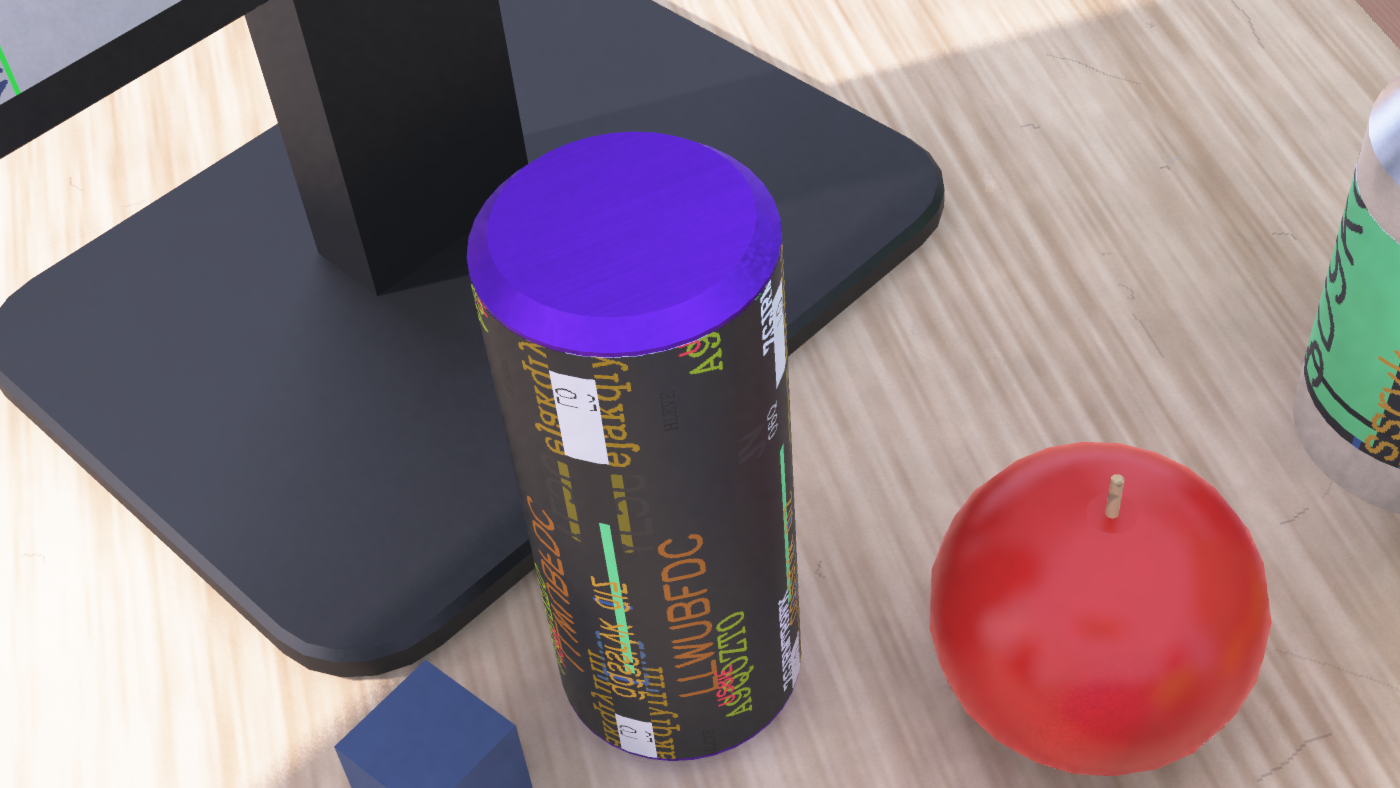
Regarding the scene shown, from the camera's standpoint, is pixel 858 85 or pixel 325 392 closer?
pixel 325 392

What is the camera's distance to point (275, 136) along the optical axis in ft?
1.694

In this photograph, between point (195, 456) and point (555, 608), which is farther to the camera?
point (195, 456)

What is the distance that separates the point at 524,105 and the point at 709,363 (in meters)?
0.243

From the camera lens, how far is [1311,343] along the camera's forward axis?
41.8cm

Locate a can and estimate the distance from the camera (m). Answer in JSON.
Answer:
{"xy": [649, 431], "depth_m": 0.300}

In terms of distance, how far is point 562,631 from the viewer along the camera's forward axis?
0.362 m

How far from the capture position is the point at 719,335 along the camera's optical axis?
29.0 cm

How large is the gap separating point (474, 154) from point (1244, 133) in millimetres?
213

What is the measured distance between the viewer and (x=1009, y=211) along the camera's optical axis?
1.607 feet

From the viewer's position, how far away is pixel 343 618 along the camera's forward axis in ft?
1.321

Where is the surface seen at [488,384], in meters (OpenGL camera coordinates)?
(-0.052, 0.002, -0.447)

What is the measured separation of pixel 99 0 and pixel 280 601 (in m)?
0.137

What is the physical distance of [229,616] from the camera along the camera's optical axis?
418 millimetres

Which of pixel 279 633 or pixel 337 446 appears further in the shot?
pixel 337 446

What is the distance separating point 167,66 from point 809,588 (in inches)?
11.03

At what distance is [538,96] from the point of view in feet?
1.707

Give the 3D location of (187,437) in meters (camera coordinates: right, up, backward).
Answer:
(-0.125, -0.011, -0.442)
